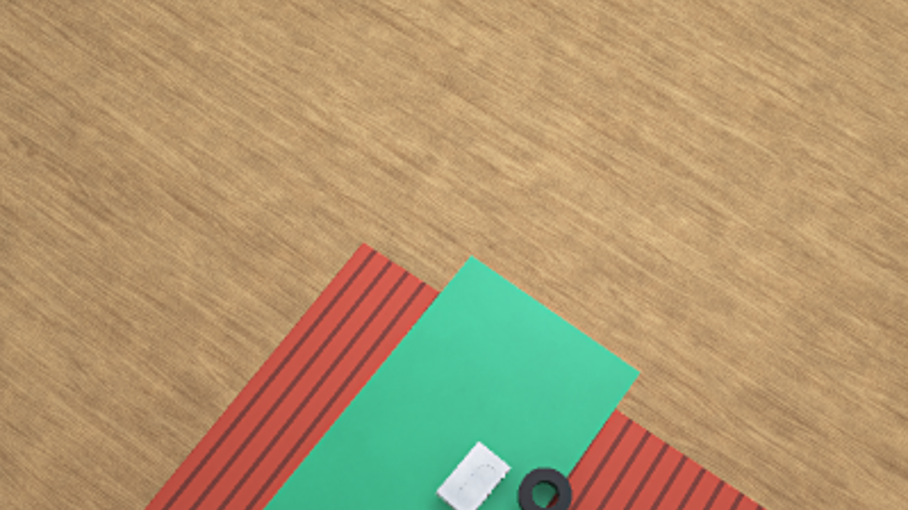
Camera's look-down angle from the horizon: 66°
